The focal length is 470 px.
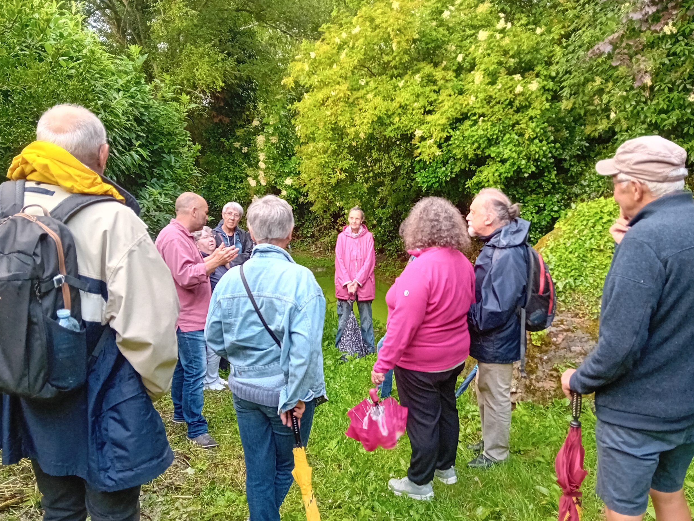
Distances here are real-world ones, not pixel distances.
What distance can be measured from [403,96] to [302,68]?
2.40 metres

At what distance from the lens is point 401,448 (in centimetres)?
371

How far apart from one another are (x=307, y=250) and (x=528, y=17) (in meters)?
8.81

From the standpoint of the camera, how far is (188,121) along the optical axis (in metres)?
6.62

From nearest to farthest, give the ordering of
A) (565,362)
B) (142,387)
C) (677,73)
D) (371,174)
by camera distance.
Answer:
(142,387)
(565,362)
(677,73)
(371,174)

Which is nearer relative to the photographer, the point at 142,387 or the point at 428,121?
the point at 142,387

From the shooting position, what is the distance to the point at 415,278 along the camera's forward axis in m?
2.77

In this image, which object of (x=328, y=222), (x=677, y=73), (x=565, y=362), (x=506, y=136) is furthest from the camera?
(x=328, y=222)

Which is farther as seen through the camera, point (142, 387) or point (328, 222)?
point (328, 222)

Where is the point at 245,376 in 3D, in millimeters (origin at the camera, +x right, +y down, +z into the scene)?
(-509, 581, 2371)

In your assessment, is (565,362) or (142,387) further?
(565,362)

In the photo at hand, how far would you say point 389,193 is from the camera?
10.5 m

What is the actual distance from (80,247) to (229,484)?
90.1 inches

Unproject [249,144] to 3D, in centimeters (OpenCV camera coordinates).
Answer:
(-314, -371, 1513)

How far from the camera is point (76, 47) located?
4606mm

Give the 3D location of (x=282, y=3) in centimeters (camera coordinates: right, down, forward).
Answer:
(-191, -760, 1398)

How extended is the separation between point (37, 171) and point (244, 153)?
46.0 ft

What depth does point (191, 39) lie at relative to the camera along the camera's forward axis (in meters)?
12.6

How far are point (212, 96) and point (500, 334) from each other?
13.7 m

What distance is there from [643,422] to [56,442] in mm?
2252

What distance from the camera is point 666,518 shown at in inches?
82.6

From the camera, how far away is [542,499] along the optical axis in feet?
9.80

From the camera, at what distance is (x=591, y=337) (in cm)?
446
